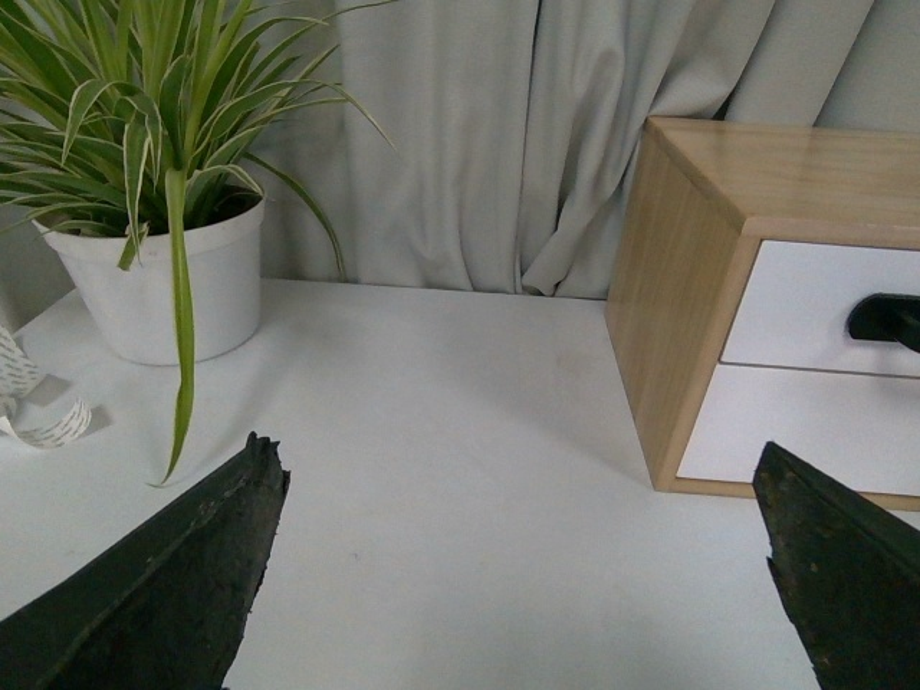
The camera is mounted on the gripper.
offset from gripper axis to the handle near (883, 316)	Right: 8.9 inches and down: 2.8 inches.
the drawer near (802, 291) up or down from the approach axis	Down.
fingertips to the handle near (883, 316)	12.4 inches.
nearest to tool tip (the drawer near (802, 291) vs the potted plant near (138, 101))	The drawer.
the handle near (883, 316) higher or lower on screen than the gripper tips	Higher.
